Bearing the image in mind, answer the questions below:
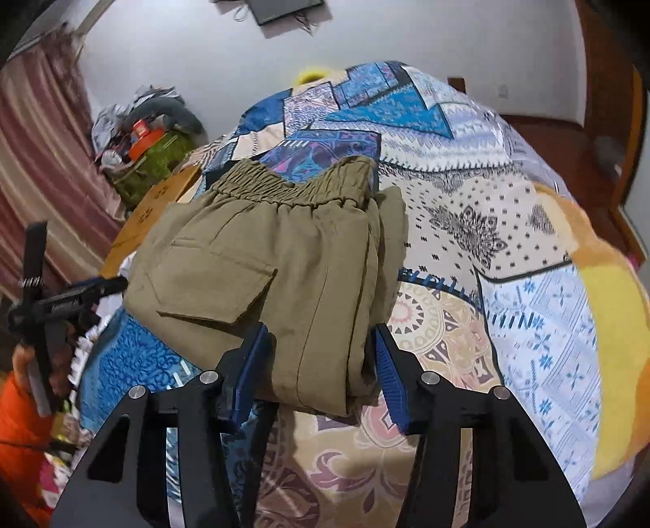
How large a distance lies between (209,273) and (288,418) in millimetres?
104

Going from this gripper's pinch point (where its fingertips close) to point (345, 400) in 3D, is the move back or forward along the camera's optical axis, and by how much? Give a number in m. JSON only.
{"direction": "back", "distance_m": 0.034}

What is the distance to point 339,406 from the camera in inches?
3.74

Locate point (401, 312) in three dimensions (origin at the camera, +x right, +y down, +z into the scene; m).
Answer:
(0.049, 0.025, 0.140)

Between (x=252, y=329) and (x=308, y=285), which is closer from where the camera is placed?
(x=252, y=329)

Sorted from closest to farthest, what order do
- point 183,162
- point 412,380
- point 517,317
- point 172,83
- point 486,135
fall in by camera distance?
1. point 412,380
2. point 517,317
3. point 486,135
4. point 183,162
5. point 172,83

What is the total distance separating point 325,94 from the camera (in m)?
0.652

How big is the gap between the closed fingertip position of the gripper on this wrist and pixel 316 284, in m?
0.029

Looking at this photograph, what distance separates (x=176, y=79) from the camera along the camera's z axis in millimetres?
1177

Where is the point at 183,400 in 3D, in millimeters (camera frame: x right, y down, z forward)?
(-41, 40, 61)

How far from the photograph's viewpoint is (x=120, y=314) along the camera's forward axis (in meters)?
0.210

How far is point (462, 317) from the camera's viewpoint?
0.143 meters

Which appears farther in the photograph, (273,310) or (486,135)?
(486,135)

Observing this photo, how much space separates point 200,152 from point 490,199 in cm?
119.4

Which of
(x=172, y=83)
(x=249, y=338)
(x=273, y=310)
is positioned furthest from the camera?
(x=172, y=83)

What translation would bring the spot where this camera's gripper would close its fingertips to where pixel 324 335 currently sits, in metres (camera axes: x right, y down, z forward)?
(0.002, -0.007, -0.017)

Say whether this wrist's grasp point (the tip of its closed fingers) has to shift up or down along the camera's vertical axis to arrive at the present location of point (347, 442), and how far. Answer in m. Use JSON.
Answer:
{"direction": "down", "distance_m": 0.039}

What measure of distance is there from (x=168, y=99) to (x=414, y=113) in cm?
167.7

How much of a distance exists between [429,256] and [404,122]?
356 mm

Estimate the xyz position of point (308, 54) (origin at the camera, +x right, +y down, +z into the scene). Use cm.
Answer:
(-5.8, -129.4, 109.7)

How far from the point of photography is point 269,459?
8.9cm

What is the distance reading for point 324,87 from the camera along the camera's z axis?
2.157ft

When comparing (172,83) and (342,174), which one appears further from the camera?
(172,83)

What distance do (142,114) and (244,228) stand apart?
6.033 feet

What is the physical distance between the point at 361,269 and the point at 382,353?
5.0cm

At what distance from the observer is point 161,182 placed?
911 mm

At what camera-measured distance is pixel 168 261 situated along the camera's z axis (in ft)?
0.578
